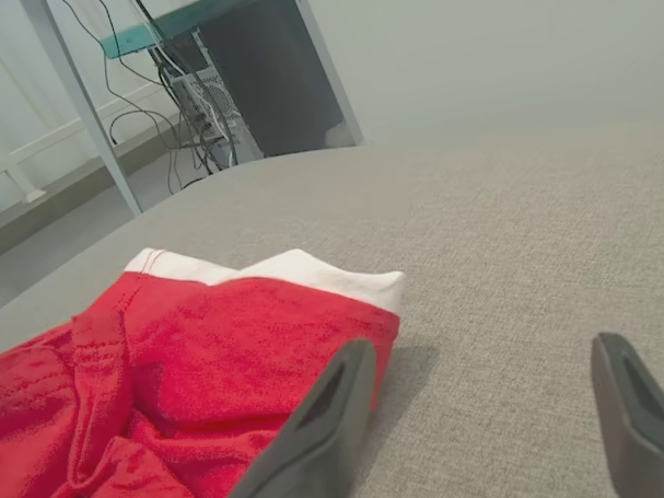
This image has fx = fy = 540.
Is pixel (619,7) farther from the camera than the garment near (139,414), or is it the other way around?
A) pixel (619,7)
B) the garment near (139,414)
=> A)
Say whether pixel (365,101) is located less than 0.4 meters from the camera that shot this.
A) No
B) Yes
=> A)
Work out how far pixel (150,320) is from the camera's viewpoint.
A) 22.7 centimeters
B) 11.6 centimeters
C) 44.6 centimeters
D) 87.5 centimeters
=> A)
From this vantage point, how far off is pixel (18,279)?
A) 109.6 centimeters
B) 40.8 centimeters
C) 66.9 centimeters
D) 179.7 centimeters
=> D)
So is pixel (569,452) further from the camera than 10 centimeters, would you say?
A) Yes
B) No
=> A)
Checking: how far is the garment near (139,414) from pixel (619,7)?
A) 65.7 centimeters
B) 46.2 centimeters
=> A)
